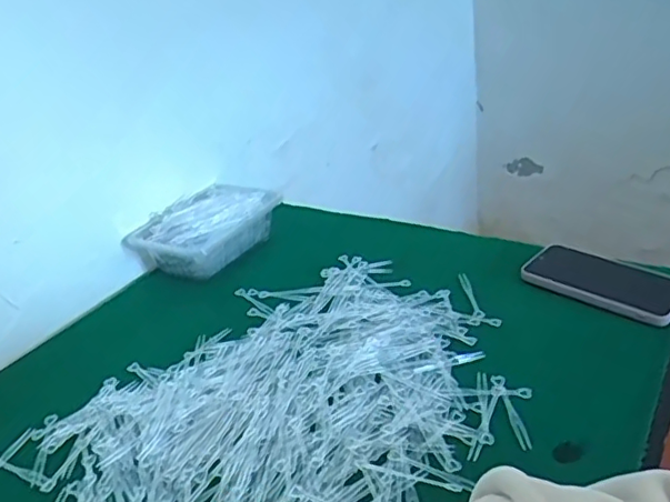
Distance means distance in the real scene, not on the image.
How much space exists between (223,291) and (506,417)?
1.354 feet

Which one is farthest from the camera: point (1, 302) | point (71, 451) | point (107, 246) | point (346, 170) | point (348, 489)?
point (346, 170)

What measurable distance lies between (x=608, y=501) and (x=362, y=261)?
43.4 cm

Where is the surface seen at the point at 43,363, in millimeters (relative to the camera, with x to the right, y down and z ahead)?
(-360, 140, 799)

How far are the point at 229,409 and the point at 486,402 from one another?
0.224 m

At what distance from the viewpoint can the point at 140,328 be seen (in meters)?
0.821

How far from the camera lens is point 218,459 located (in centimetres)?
52.4

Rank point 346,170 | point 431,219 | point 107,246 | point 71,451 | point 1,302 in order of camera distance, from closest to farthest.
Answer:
point 71,451, point 1,302, point 107,246, point 346,170, point 431,219

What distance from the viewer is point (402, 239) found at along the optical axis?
782mm

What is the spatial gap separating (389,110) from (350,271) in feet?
2.321

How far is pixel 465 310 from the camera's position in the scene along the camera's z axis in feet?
2.149

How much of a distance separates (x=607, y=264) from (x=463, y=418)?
25.6 cm

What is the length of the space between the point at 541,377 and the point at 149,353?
502mm

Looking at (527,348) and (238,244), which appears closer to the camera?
(527,348)

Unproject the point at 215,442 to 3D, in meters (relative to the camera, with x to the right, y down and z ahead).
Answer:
(-0.101, 0.161, 0.540)

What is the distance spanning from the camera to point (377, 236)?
0.787 metres

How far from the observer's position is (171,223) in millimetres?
796

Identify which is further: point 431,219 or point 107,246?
point 431,219

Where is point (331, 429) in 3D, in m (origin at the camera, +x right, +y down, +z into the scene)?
(-0.003, 0.148, 0.530)

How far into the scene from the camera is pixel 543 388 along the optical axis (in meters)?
0.541

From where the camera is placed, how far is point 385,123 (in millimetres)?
1412

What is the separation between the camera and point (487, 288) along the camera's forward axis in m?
0.677
